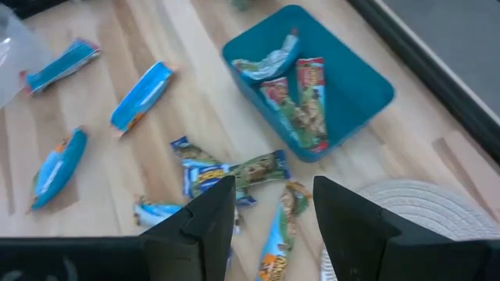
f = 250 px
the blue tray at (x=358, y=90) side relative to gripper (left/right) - right
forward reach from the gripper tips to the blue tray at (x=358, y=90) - 0.230 meters
